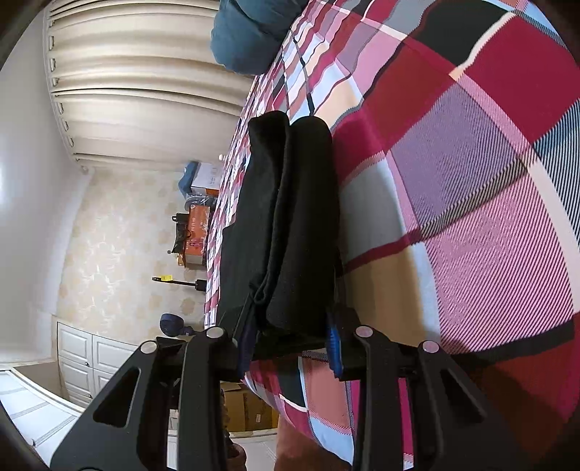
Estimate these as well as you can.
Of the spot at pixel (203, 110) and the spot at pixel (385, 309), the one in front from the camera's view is the spot at pixel (385, 309).
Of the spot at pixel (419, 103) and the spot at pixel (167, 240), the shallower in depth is the spot at pixel (419, 103).
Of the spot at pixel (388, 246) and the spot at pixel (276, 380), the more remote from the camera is the spot at pixel (276, 380).
